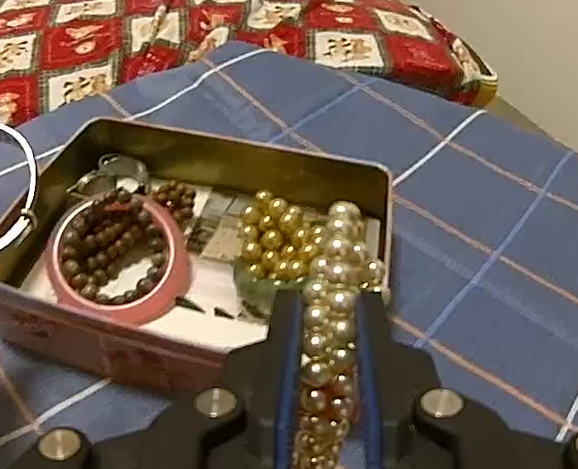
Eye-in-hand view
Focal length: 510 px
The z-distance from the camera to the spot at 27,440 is 20.2 cm.
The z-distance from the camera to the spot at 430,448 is 7.3 cm.
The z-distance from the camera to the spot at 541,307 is 28.3 cm.
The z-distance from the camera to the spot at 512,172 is 37.9 cm.
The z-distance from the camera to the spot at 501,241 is 32.5 cm.
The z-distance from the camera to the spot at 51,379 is 22.8 cm.
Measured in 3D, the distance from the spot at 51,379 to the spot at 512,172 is 35.6 cm.
